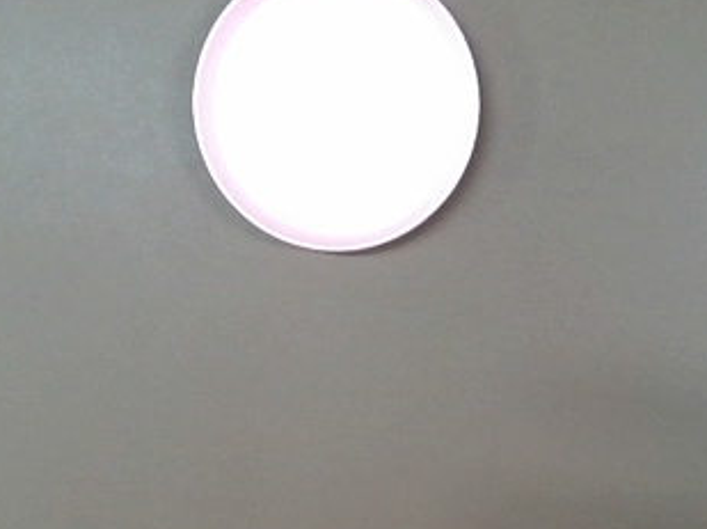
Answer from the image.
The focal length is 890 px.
At what distance from the camera does the surface at (682, 28) appear (cm)? -> 64.0
At what distance from the camera does the surface at (465, 342) appear (cm)? -> 65.6
At what distance from the camera does the surface at (72, 429) appear (cm)? -> 67.9
At what distance from the camera does the surface at (83, 520) appear (cm)? -> 68.1
At what distance from the camera does the surface at (447, 275) appear (cm)? -> 65.6
At what distance from the camera does the surface at (628, 152) appear (cm)? -> 64.4
Say the depth of the surface at (671, 147). Use cm. -> 64.2
How far would I have to move to get from the surface at (465, 342) to the surface at (628, 152) in a straight line (cm)? -> 18.0
